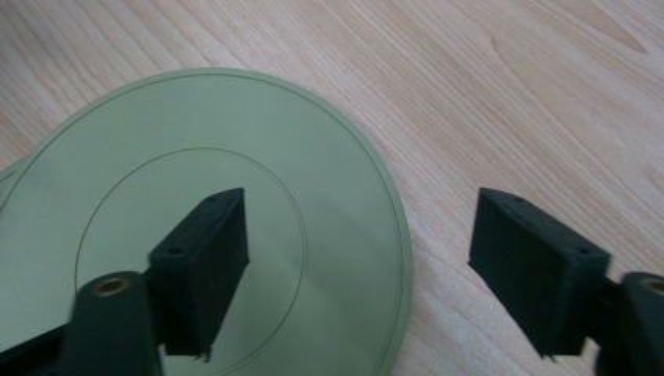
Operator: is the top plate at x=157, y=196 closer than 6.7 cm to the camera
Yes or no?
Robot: No.
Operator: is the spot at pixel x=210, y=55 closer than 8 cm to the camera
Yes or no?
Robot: No.
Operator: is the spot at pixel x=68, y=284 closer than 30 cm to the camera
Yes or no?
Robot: Yes.
